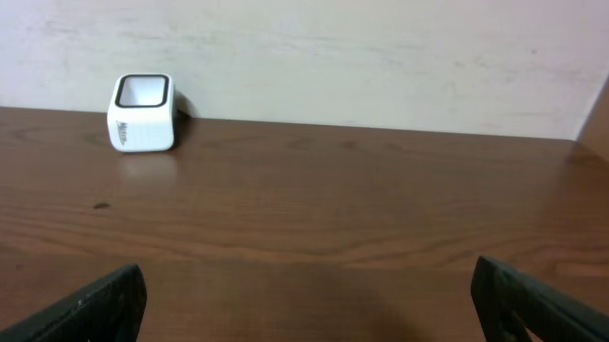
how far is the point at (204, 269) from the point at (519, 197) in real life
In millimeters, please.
424 millimetres
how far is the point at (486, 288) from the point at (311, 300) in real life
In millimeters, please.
218 millimetres
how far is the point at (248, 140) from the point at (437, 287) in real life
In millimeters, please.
356 millimetres
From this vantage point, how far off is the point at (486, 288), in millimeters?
87 millimetres
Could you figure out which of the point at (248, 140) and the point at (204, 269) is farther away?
the point at (248, 140)
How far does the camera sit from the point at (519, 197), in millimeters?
453 millimetres
